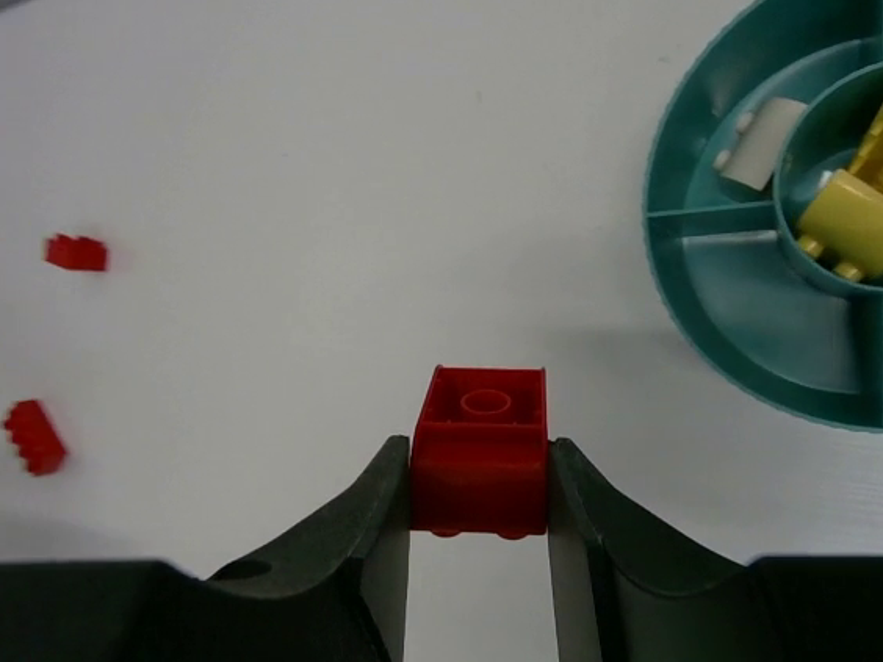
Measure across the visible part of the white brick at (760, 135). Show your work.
True size ~ 3.4 cm
Edges: (735, 183), (780, 97)
Apparent size = sqrt((780 - 735)**2 + (183 - 97)**2) = 97 px
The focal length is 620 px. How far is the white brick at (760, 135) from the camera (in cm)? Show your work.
Distance = focal length * true size / apparent size = 620 * 3.4 / 97 = 21.7 cm
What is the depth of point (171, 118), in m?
0.452
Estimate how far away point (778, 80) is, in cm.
22.8
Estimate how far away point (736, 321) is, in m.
0.261
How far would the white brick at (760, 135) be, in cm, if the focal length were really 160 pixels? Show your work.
Distance = focal length * true size / apparent size = 160 * 3.4 / 97 = 5.6 cm
